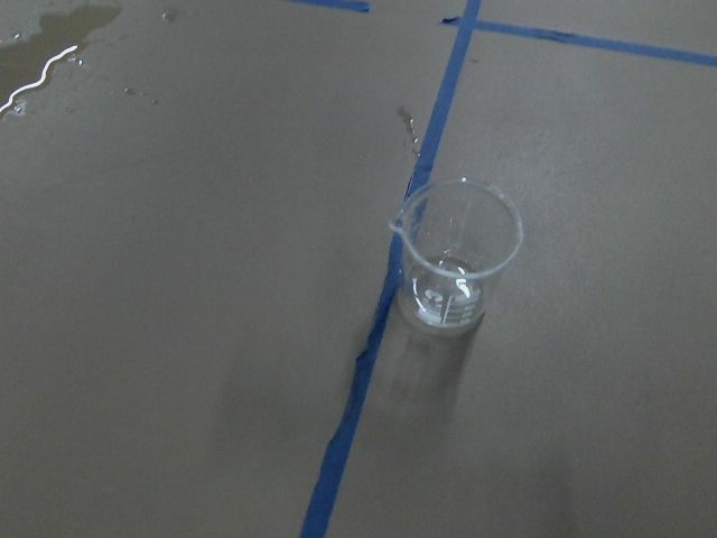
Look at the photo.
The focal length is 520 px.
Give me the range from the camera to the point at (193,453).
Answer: 0.229 metres
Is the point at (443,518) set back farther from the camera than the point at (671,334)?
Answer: no
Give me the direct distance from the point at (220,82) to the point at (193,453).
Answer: 0.234 metres
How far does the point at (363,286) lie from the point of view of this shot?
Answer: 0.266 metres
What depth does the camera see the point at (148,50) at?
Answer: 0.360 metres
